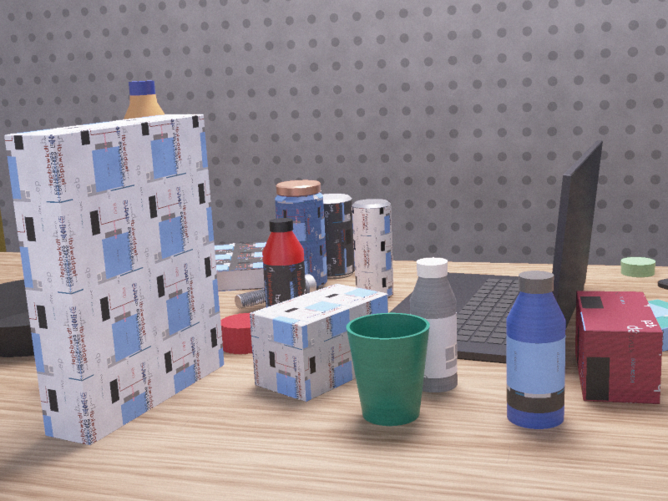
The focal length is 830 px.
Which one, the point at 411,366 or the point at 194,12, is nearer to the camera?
the point at 411,366

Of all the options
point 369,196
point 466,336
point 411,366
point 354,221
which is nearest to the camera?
point 411,366

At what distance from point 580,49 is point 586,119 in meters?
0.127

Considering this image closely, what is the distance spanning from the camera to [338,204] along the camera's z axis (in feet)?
4.040

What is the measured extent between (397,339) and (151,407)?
0.263 meters

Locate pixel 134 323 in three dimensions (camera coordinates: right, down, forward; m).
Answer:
(-0.189, 0.069, 0.781)

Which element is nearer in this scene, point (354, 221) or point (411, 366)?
point (411, 366)

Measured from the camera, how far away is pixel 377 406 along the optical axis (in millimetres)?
745

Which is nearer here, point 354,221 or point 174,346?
point 174,346

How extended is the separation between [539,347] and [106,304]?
0.385m

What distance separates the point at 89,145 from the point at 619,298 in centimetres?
54.2

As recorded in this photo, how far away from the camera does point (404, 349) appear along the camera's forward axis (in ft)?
2.375

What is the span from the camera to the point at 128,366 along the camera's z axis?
0.778m

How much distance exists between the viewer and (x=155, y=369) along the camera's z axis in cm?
81.4

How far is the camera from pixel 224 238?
179.5 cm

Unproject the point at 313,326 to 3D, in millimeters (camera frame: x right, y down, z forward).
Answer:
(-20, 73, 805)

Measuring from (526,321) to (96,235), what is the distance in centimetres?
38.2

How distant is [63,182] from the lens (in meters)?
0.692

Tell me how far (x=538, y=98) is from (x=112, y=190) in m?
1.014

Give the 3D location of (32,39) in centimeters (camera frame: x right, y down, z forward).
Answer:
(-65.9, -46.2, 181.5)

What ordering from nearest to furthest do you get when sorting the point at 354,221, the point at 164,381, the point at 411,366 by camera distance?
the point at 411,366, the point at 164,381, the point at 354,221

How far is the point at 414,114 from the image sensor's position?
1.617 meters

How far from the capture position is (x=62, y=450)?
2.405ft
